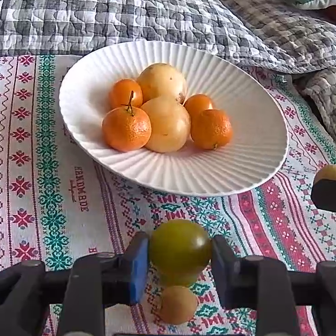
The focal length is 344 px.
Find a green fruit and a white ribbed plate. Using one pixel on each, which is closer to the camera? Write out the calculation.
Green fruit: at (179, 246), depth ≈ 14.3 cm
White ribbed plate: at (227, 169), depth ≈ 28.7 cm
Compare the depths: 14.3 < 28.7
Answer: green fruit
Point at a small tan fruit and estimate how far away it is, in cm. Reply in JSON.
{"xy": [177, 304], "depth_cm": 20.3}
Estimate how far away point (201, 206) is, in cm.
28.3
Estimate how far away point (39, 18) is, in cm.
34.7
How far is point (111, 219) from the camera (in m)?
0.255
